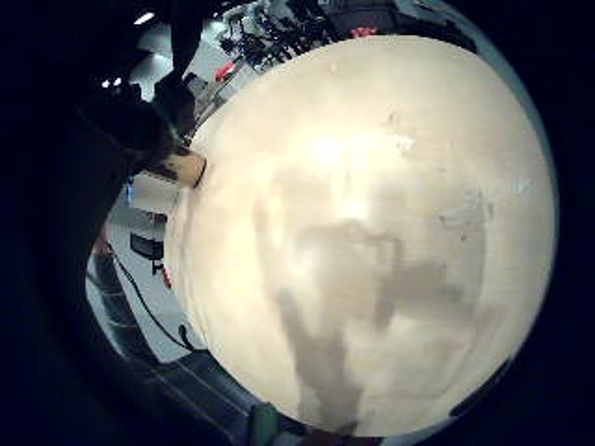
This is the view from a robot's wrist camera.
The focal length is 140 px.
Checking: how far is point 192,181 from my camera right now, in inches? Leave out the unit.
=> 9.6
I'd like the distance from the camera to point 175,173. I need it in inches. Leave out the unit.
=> 8.5
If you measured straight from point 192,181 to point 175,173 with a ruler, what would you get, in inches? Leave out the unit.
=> 1.5
